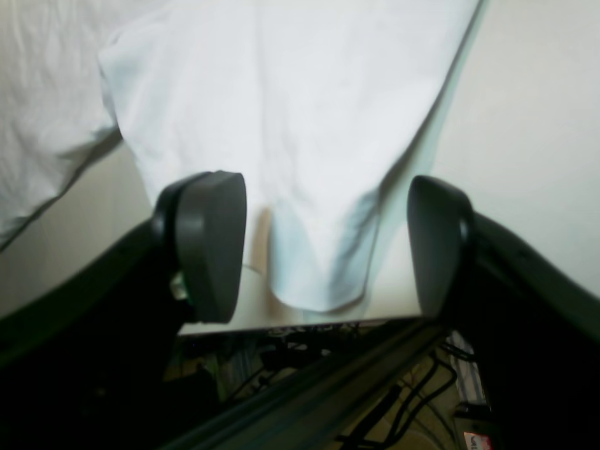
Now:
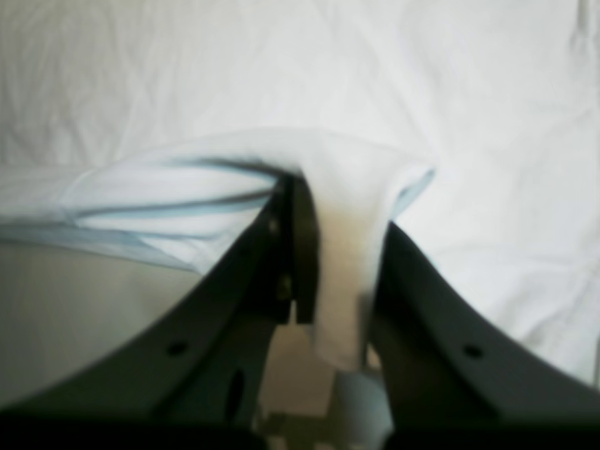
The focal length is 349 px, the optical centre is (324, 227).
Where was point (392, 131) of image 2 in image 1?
out of view
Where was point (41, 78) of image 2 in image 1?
out of view
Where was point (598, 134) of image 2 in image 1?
out of view
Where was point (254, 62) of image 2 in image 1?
out of view
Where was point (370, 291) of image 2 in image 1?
moved
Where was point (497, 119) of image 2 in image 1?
out of view
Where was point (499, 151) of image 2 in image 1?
out of view
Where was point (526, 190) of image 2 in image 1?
out of view
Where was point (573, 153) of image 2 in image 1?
out of view
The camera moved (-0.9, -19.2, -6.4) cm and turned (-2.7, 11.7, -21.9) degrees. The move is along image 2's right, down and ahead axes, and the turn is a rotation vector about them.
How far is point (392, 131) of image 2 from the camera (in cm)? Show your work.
In image 1: out of view, so can't triangulate
Depth: about 19.0 cm
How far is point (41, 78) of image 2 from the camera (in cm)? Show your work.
In image 1: out of view, so can't triangulate
Depth: about 31.6 cm
